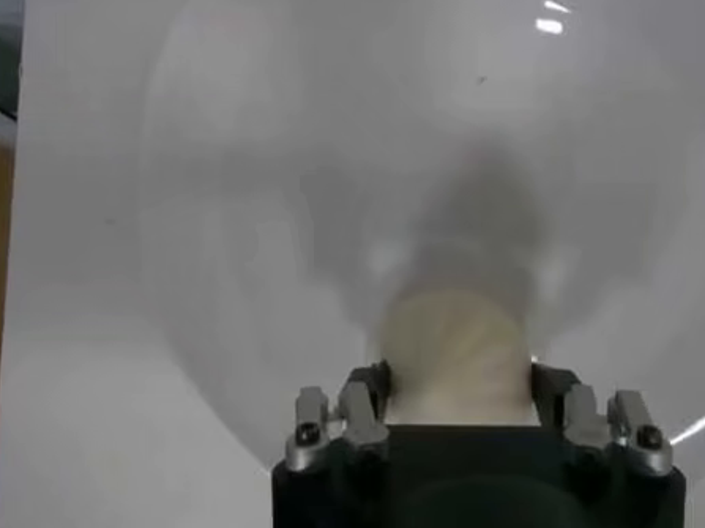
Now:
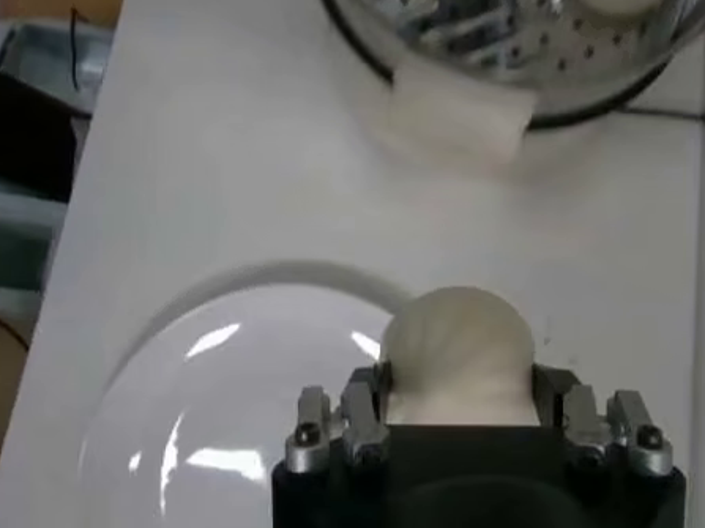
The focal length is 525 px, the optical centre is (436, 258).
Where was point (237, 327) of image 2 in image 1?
out of view
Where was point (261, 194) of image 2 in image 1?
out of view
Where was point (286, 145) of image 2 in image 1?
out of view
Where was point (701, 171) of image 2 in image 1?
out of view
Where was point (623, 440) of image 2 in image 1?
on the gripper
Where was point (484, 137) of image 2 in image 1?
out of view
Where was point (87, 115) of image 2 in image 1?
out of view
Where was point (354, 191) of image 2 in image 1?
out of view
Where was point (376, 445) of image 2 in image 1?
on the gripper
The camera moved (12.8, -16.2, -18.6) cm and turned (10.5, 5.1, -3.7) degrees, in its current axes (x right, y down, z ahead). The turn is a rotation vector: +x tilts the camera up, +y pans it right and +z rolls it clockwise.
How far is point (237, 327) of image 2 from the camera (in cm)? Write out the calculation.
Match in image 1: out of view, so can't triangulate
Depth by eye ≈ 44.2 cm
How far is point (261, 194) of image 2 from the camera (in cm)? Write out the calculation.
Match in image 1: out of view, so can't triangulate
Depth by eye ≈ 48.0 cm
